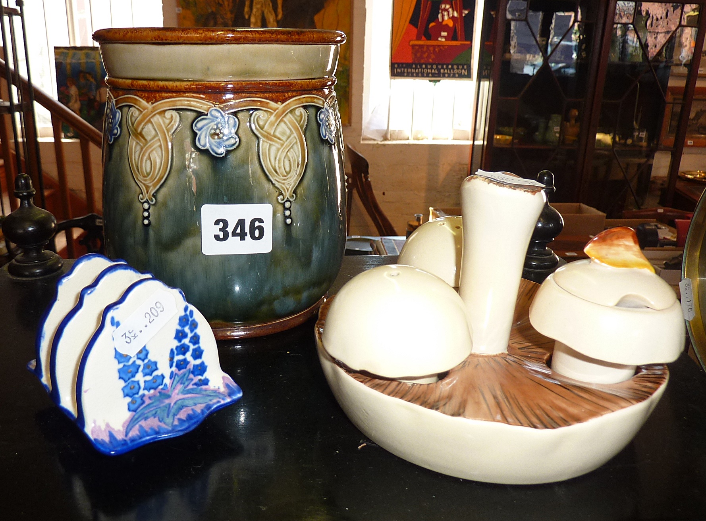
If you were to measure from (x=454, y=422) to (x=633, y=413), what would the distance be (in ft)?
0.42

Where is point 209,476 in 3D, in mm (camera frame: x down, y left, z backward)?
(161, 107, -422)

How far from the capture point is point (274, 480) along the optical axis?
42 centimetres

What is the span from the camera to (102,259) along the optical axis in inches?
19.8

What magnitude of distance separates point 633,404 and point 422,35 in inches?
120

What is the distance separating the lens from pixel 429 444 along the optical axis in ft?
1.31

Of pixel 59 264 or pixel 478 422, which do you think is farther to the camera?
pixel 59 264

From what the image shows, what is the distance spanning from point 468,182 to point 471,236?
0.16 feet

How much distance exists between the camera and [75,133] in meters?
3.27

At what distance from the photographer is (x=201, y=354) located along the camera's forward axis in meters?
0.49

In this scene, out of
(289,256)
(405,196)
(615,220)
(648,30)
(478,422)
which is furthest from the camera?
(405,196)

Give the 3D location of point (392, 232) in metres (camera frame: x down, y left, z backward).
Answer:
(-0.14, -0.20, -2.88)

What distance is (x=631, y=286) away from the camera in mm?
409

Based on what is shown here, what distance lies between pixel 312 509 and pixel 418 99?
3.12 m

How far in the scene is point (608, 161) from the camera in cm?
294

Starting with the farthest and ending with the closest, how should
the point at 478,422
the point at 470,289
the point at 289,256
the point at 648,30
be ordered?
the point at 648,30
the point at 289,256
the point at 470,289
the point at 478,422

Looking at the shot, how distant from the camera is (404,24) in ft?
10.1

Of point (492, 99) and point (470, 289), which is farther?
point (492, 99)

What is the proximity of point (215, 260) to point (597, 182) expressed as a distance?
9.26 ft

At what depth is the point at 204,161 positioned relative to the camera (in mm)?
535

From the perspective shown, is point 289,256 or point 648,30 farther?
point 648,30

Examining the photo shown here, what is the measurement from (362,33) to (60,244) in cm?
192

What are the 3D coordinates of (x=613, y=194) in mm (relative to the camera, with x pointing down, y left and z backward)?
(-352, -1383, -3008)
